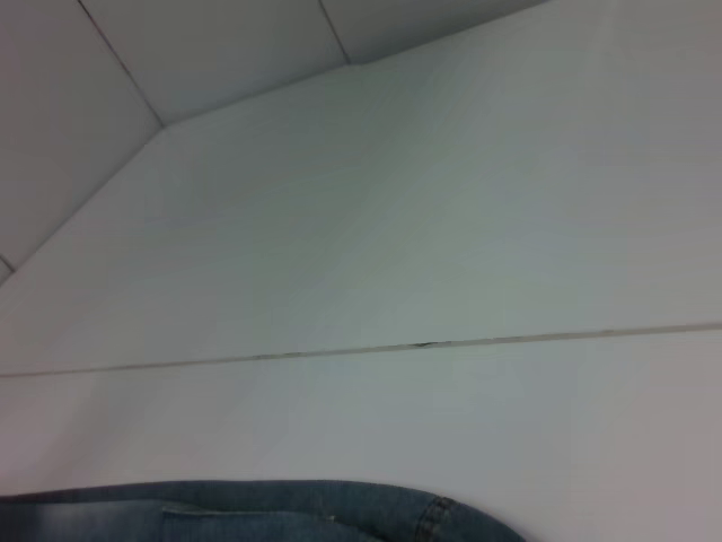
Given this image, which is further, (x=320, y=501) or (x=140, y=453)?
(x=140, y=453)

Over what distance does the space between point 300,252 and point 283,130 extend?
0.342 meters

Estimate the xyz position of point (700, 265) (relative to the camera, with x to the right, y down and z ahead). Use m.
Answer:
(0.191, -0.004, 0.396)

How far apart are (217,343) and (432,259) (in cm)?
19.4

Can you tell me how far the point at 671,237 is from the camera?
0.424 m

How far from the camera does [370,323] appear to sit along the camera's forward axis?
49.5cm

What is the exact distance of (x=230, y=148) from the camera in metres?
0.957

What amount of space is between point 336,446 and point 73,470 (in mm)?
233

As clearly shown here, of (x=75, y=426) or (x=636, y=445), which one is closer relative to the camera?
(x=636, y=445)

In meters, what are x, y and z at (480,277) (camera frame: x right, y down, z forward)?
(0.079, 0.003, 0.479)

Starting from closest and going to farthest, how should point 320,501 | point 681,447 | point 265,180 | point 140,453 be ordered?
point 681,447 < point 320,501 < point 140,453 < point 265,180

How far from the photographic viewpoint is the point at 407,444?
39.1cm

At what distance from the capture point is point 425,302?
485 millimetres

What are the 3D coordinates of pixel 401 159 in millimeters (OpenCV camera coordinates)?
(33, -113, 683)

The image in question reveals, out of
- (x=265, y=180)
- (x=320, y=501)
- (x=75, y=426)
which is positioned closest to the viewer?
(x=320, y=501)

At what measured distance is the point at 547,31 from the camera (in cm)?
77.5

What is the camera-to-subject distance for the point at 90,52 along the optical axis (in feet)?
3.524

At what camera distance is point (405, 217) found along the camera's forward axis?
1.937ft

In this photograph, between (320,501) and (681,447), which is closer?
(681,447)

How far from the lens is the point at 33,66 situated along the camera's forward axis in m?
0.992

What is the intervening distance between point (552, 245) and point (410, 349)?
0.399 feet

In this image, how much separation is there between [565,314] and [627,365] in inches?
2.28

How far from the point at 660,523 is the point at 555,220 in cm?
24.4
